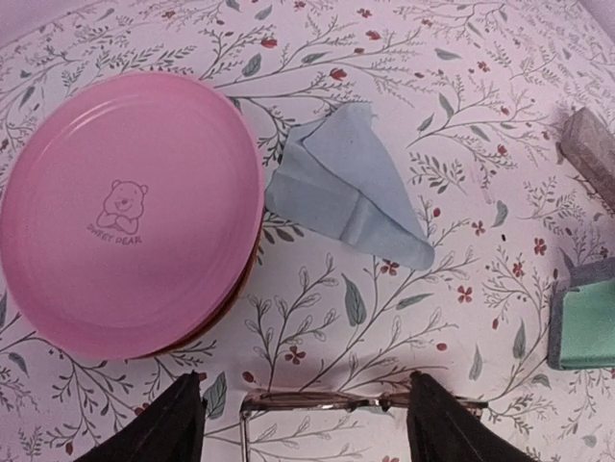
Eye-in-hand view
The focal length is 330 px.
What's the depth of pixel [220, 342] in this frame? approximately 0.195 m
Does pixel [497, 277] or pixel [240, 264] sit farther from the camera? pixel [497, 277]
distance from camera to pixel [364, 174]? approximately 0.219 m
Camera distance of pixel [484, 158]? approximately 0.253 m
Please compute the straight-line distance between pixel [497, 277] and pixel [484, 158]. approximately 0.104 m
